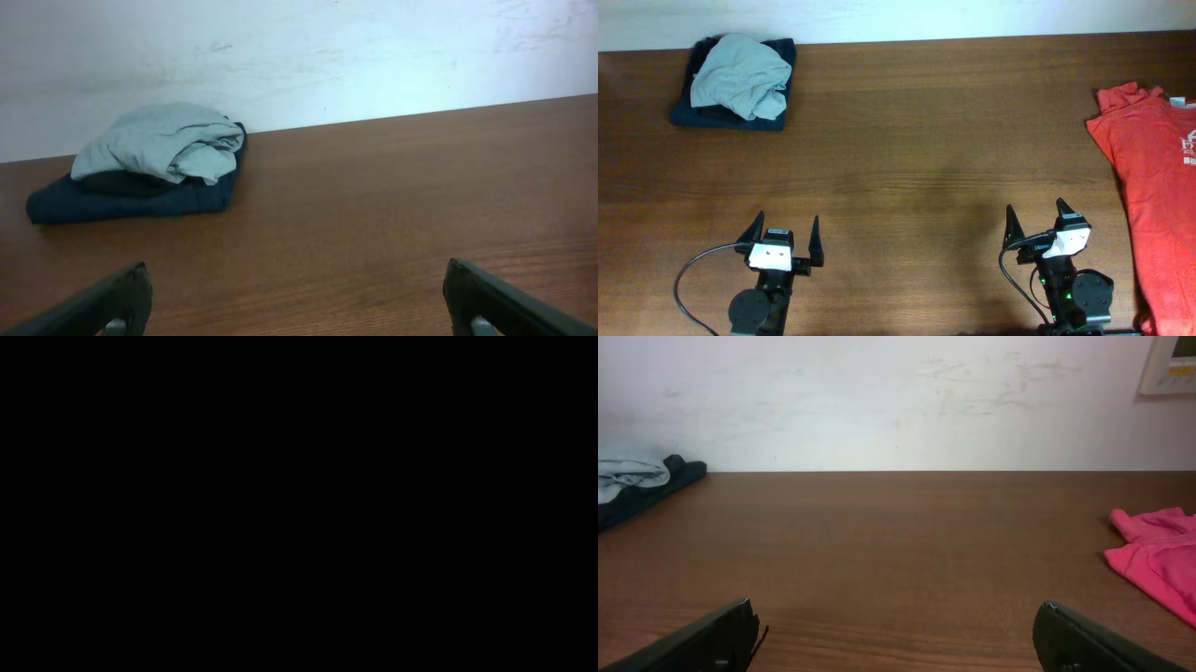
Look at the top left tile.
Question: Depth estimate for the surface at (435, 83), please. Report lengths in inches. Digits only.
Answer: 24.4

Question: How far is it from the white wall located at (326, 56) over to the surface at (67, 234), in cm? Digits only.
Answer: 49.1

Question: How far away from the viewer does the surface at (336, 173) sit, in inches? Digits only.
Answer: 18.3

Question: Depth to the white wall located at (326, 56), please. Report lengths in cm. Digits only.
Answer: 56.8

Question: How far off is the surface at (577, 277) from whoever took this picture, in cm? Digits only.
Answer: 27.9

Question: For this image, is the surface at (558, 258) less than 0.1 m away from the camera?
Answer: no

